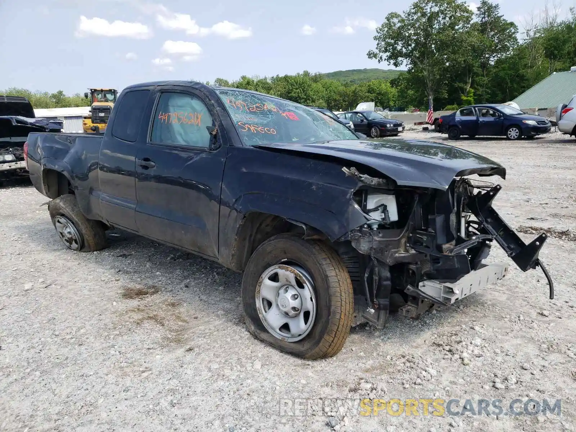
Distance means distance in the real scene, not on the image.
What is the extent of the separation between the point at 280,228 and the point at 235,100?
1.20 metres

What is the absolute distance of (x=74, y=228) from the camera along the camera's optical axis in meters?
5.23

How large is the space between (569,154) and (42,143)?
13.3m

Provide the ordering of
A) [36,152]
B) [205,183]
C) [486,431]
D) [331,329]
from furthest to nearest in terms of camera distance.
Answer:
1. [36,152]
2. [205,183]
3. [331,329]
4. [486,431]

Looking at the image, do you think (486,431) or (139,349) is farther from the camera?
(139,349)

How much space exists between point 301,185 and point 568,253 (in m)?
3.61

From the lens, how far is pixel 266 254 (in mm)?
3027

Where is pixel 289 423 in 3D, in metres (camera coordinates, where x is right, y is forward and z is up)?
(0.01, 2.36, -1.11)

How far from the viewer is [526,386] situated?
2607mm

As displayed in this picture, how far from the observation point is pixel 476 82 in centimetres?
4812

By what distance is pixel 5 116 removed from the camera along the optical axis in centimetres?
1038

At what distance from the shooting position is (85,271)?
15.5ft

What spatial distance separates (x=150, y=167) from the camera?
12.7ft

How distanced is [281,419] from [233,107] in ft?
7.73

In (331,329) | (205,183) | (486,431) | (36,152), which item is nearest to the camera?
(486,431)

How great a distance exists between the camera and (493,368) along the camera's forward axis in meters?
2.79

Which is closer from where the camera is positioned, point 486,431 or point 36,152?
point 486,431

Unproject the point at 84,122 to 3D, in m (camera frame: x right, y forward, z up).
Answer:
(-13.87, 29.88, 6.38)

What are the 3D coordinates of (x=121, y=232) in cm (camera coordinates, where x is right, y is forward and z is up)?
(-232, 611, -23)

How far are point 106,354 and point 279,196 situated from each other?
1642 millimetres

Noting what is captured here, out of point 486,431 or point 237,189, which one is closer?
point 486,431

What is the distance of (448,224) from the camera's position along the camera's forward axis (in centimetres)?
280

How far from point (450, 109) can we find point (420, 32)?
8.52 m
